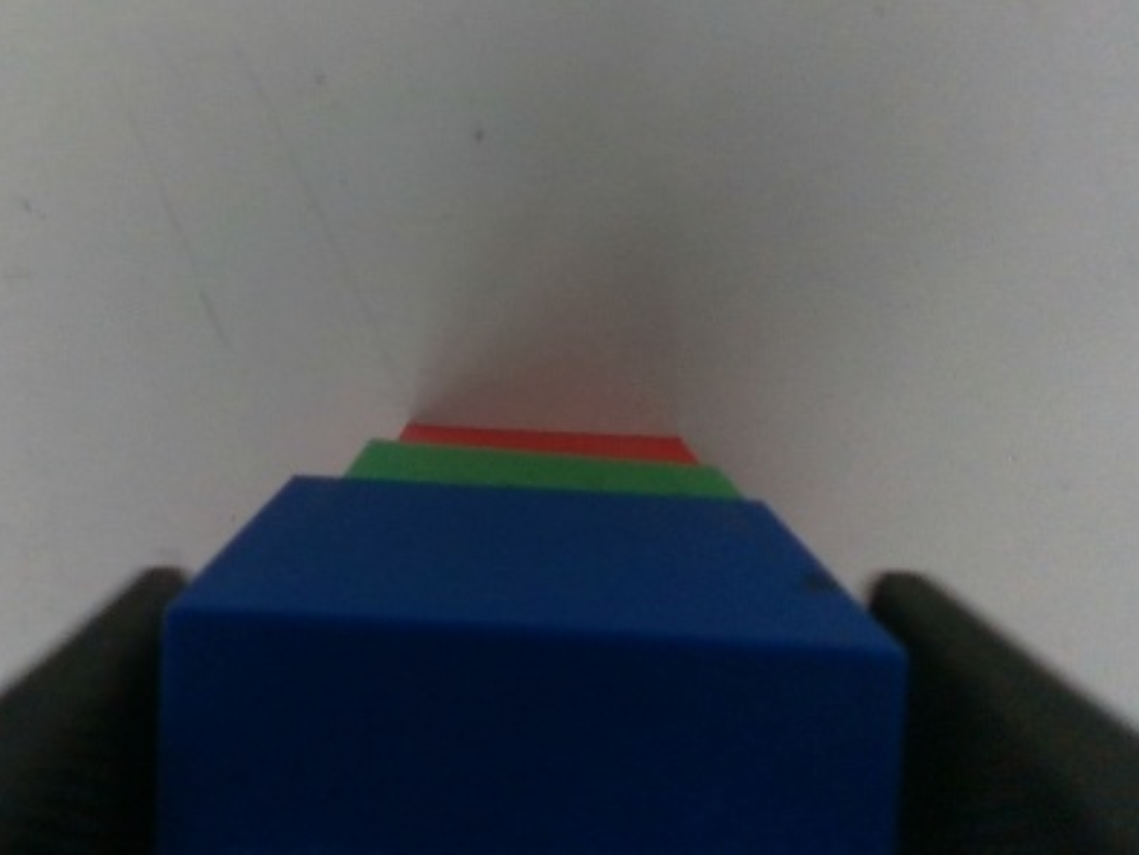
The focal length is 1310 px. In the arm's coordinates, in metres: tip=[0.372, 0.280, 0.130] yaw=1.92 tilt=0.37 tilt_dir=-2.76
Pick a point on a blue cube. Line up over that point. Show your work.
Blue cube: at (534, 670)
Going straight down, the gripper lands at: (508, 693)
Offset right in the picture ≈ 0.001 m
Offset up in the picture ≈ 0.008 m
Picture right, in the arm's axes = (cos(yaw), sin(yaw)) = (cos(1.92), sin(1.92)) = (-0.342, 0.940)
Picture up, in the arm's axes = (-sin(yaw), cos(yaw)) = (-0.940, -0.342)
Move = offset right × picture right + offset up × picture up = 0.001 × (-0.342, 0.940) + 0.008 × (-0.940, -0.342) = (-0.008, -0.002) m
New position = tip + move = (0.372, 0.280) + (-0.008, -0.002) = (0.364, 0.278) m
Length of the move = √((-0.008)² + (-0.002)²) = 0.008 m
Already lined up (within 0.02 m)? 0.008 < 0.02, so yes
